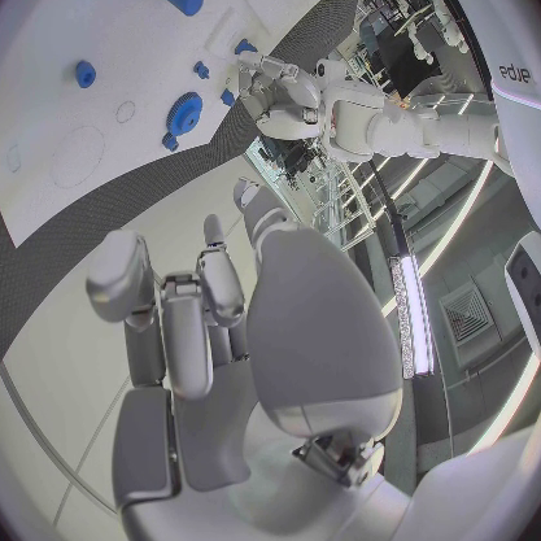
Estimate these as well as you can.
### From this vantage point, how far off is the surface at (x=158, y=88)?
0.132 m

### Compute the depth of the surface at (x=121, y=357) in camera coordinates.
0.831 m

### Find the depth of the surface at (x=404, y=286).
0.571 m

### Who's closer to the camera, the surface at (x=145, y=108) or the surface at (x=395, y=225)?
The surface at (x=145, y=108)

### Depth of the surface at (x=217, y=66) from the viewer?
0.176 m

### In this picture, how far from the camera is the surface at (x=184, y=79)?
0.154 m

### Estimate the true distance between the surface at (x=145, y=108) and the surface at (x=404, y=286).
0.822 m

